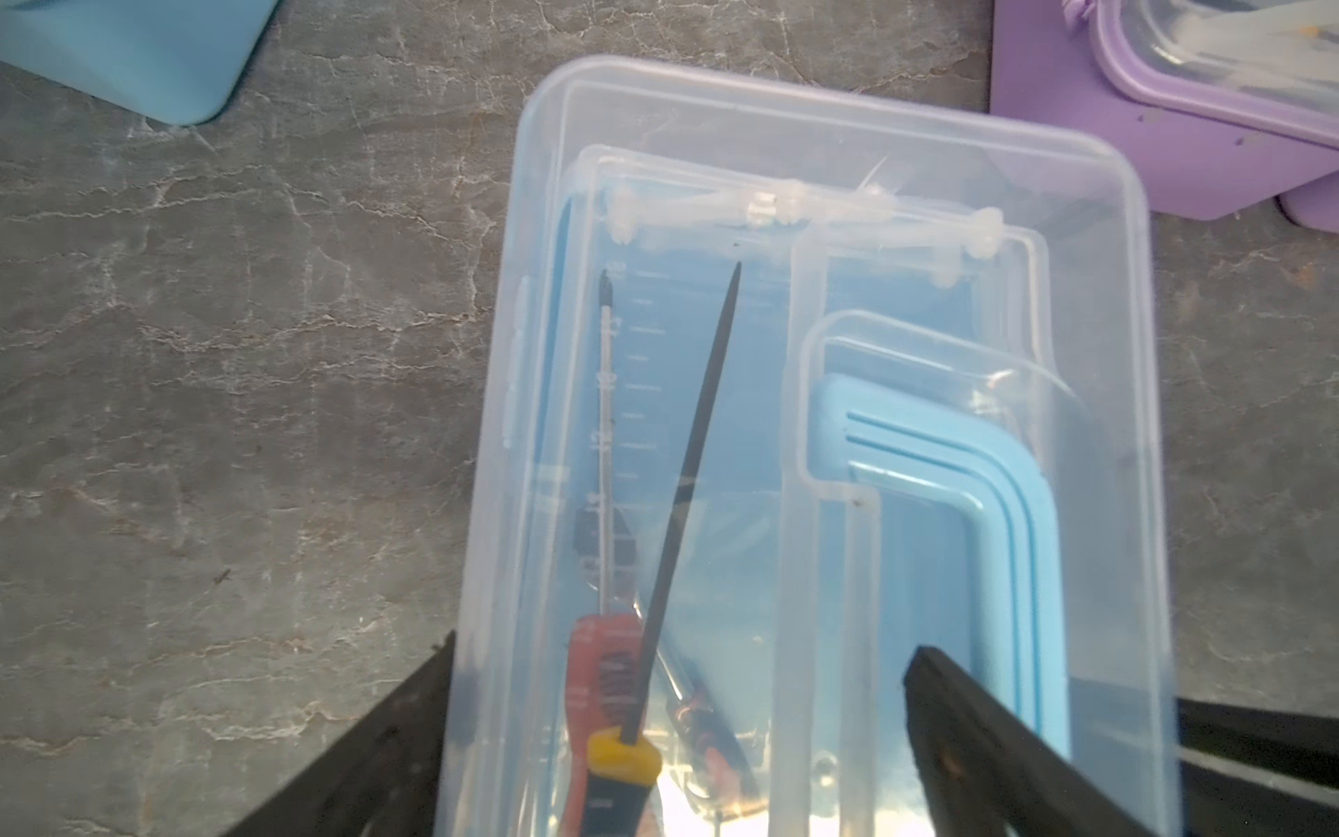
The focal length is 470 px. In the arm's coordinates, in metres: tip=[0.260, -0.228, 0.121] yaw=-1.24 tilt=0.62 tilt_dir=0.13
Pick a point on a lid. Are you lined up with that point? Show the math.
Lid: pixel (964, 466)
Going straight down, the gripper lands at: (636, 574)
Gap right in the picture: about 0.056 m
Gap up in the picture: about 0.040 m
Picture right, in the arm's axes = (cos(yaw), sin(yaw)) = (cos(-1.24), sin(-1.24)) = (0.325, -0.946)
Picture up, in the arm's axes = (-sin(yaw), cos(yaw)) = (0.946, 0.325)
Move = gap right * picture right + gap up * picture up = 0.056 * (0.325, -0.946) + 0.040 * (0.946, 0.325) = (0.056, -0.040) m
Target = tip + move = (0.260, -0.228) + (0.056, -0.040) = (0.316, -0.268) m
Distance to move = sqrt(0.056^2 + (-0.040)^2) = 0.069 m
Lined up (within 0.02 m)? 0.069 >= 0.02, so no
